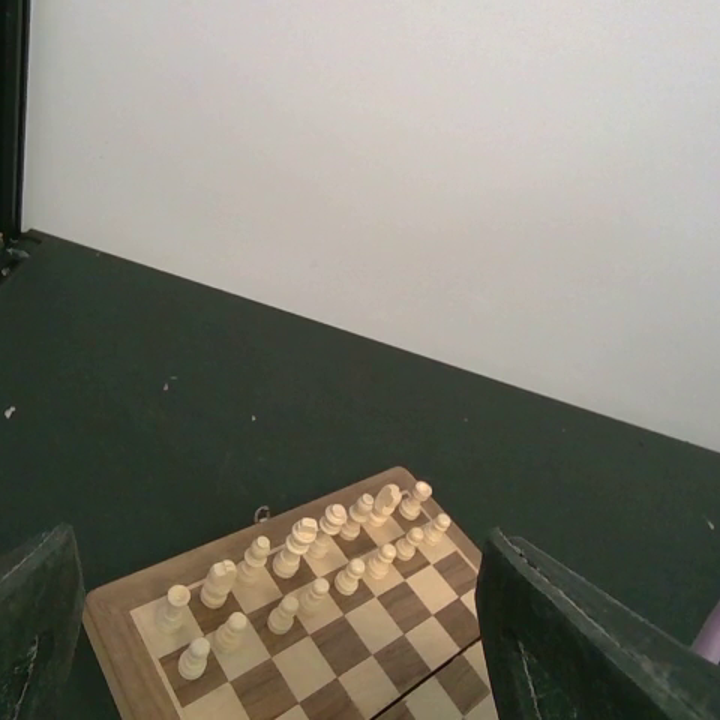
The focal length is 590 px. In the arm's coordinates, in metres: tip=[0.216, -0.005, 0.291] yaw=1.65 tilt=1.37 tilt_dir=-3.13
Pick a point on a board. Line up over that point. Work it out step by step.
Board: at (393, 638)
Going straight down, the gripper lands: below the picture
Error right in the picture ≈ 0.161 m
Error up in the picture ≈ 0.143 m
Picture right, in the arm's axes = (cos(yaw), sin(yaw)) = (cos(1.65), sin(1.65)) = (-0.079, 0.997)
Picture up, in the arm's axes = (-sin(yaw), cos(yaw)) = (-0.997, -0.079)
Move = error right · picture right + error up · picture up = 0.161 · (-0.079, 0.997) + 0.143 · (-0.997, -0.079) = (-0.155, 0.149) m
Target = tip + move = (0.216, -0.005) + (-0.155, 0.149) = (0.061, 0.144) m
Length of the move = √((-0.155)² + 0.149²) = 0.215 m
Lined up already (within 0.02 m)? 0.215 ≥ 0.02, so no
